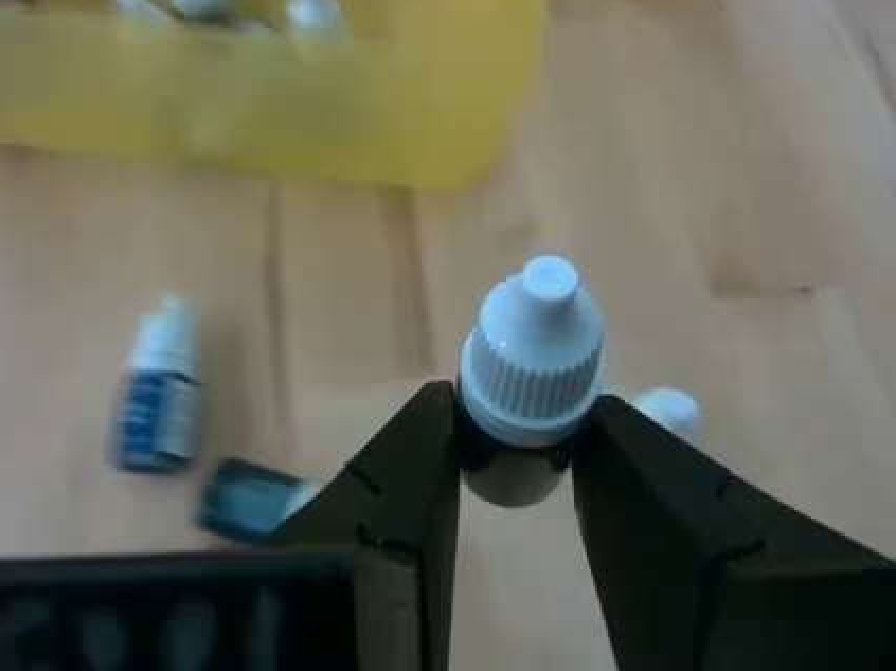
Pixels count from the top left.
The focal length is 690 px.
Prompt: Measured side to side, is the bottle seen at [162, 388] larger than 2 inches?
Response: no

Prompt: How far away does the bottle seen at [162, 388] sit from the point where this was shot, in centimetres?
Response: around 17.5 centimetres

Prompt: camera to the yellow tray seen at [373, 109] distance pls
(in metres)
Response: around 0.187 metres

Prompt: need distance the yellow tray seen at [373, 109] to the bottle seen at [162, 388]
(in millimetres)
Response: around 92 millimetres

